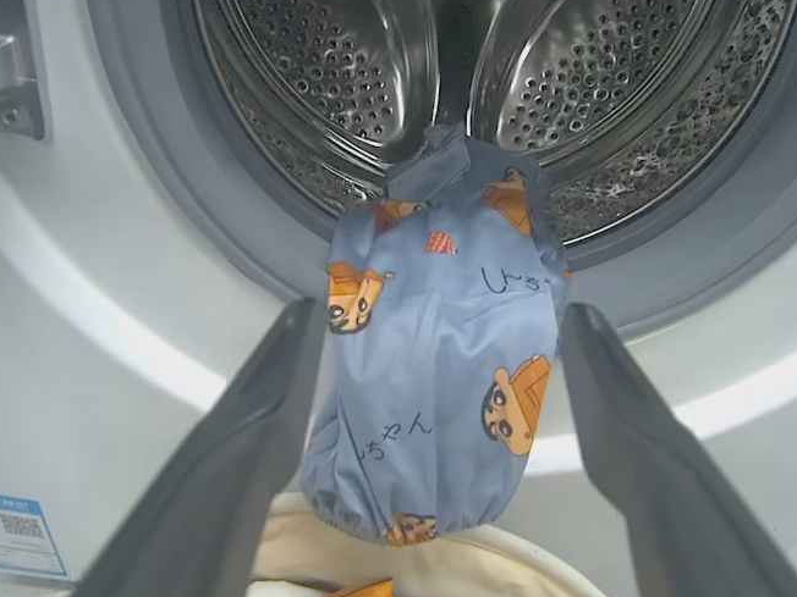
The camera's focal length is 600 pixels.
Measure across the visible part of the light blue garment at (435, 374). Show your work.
True size ~ 26.7 cm
Edge pixels: (413, 543), (466, 138)
Size in pixels = sqrt((466 - 413)**2 + (543 - 138)**2) = 408 px
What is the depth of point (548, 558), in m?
0.37
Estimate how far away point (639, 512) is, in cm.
7.4
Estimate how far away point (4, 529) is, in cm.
41.1
